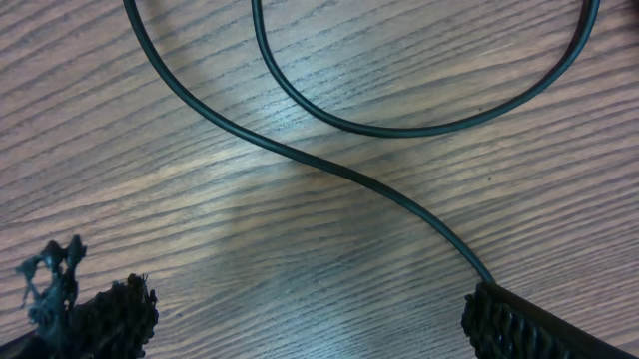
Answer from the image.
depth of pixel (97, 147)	0.17 m
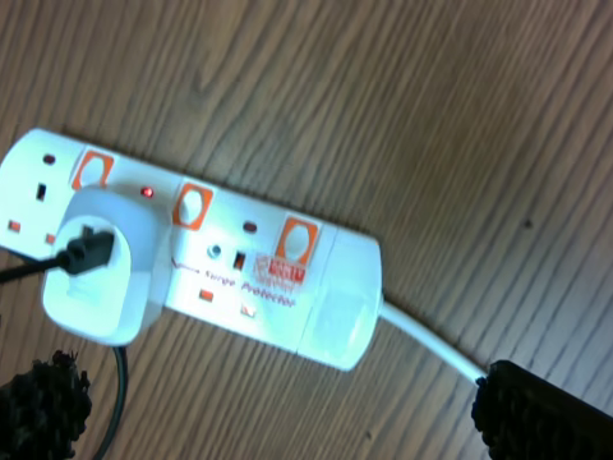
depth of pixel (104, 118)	0.22 m
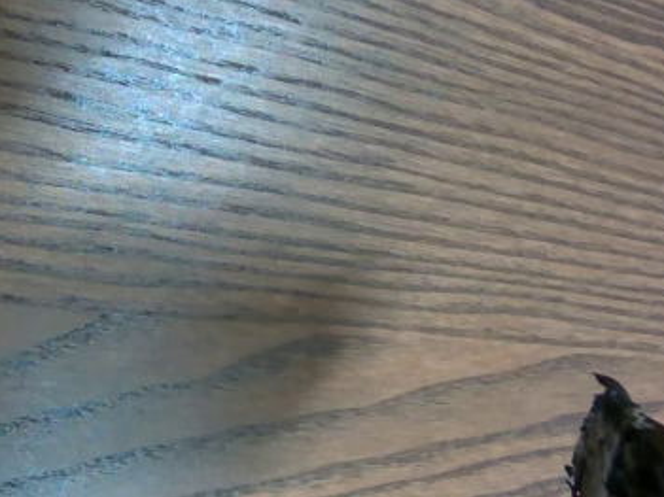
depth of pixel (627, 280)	0.18 m
